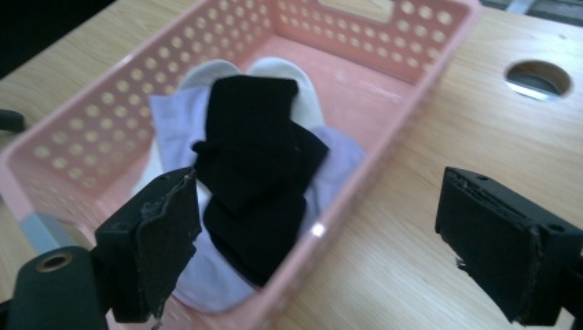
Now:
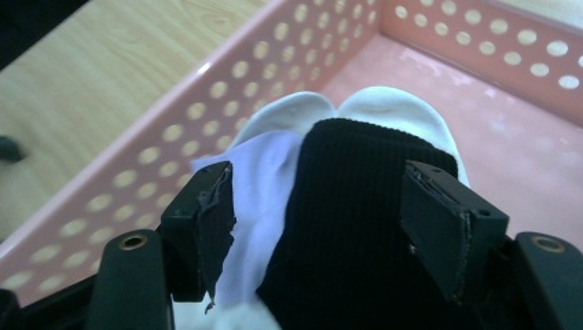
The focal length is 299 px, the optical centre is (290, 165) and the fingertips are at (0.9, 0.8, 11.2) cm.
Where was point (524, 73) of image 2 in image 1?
[361, 49]
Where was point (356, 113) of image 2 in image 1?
[254, 72]
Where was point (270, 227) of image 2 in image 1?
[199, 136]
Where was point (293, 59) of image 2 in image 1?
[212, 42]
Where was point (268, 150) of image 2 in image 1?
[199, 97]
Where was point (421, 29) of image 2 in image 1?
[306, 31]
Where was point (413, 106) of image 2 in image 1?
[288, 67]
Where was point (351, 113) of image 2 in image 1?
[250, 73]
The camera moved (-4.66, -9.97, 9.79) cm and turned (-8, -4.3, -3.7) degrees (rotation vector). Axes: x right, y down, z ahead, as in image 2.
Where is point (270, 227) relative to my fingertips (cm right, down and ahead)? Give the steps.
In image 1: (199, 136)
Lens distortion: small
With the camera's turn undone = (199, 136) rotated by (8, 4.3, 3.7) degrees = (225, 89)
Shift in y = 89 - 227 = -138 px
Pixels from centre = 89 - 165 = -76 px
Depth = (focal length * move down - pixels from centre * move ahead) / shift = (299 * (-9.97) - (-76) * 9.79) / (-138) = (-2981.03 - (-744.04)) / (-138) = -2236.99 / (-138) = 16.2 cm
Right of the camera = (x - centre x) * depth / focal length = (270 - 290) * 16.2 / 299 = -1.1 cm
Down from the camera = (y - centre y) * depth / focal length = (227 - 165) * 16.2 / 299 = 3.4 cm
From the fingertips = (right, down, depth) - fingertips = (-1.1, 3.4, 16.2) - (0.9, 0.8, 11.2) = (-2.0, 2.6, 5.0) cm
Between the fingers? no
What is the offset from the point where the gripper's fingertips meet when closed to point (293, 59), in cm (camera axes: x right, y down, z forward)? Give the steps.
In image 1: (212, 42)
Lens distortion: small
With the camera's turn undone = (212, 42) rotated by (8, 4.3, 3.7) degrees = (241, -12)
Shift in y = -12 - 59 = -71 px
Pixels from centre = -12 - 165 = -177 px
Depth = (focal length * move down - pixels from centre * move ahead) / shift = (299 * (-9.97) - (-177) * 9.79) / (-71) = (-2981.03 - (-1732.83)) / (-71) = -1248.2 / (-71) = 17.6 cm
Right of the camera = (x - centre x) * depth / focal length = (293 - 290) * 17.6 / 299 = 0.2 cm
Down from the camera = (y - centre y) * depth / focal length = (59 - 165) * 17.6 / 299 = -6.2 cm
From the fingertips = (right, down, depth) - fingertips = (0.2, -6.2, 17.6) - (0.9, 0.8, 11.2) = (-0.7, -7.0, 6.4) cm
Between the fingers? no
